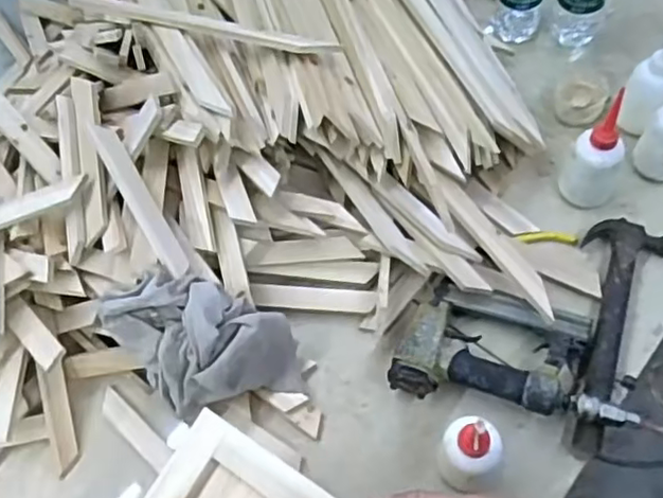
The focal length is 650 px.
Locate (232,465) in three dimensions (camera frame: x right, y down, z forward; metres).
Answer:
(-0.076, 0.166, 0.500)

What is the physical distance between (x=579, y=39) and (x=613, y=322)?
1.444 ft

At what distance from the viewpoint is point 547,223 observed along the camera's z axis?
31.83 inches

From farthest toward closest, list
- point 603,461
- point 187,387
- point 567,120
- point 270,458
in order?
point 603,461
point 567,120
point 187,387
point 270,458

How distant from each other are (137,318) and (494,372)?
375 millimetres

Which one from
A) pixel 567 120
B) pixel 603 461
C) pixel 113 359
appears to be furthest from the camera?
pixel 603 461

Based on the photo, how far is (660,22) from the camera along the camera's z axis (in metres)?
0.943

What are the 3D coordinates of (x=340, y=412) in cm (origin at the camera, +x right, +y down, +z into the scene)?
(1.0, 18.0, 71.8)

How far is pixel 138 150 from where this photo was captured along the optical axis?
72.7cm

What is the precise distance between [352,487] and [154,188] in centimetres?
39.1

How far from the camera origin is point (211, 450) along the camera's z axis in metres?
0.504

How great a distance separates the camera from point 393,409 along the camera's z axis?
715 millimetres

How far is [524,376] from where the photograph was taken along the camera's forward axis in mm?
667

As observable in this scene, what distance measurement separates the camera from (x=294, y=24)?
838mm

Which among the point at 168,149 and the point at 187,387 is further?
the point at 168,149

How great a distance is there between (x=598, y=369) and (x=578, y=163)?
0.236 meters

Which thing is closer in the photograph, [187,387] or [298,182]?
[187,387]

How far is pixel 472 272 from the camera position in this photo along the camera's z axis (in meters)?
0.736

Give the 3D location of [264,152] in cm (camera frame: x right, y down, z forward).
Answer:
(-8.0, -11.6, 77.9)

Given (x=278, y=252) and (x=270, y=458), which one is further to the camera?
(x=278, y=252)

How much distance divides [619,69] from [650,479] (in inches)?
31.46

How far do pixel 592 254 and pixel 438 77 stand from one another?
288mm

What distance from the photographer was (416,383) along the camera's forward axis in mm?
689
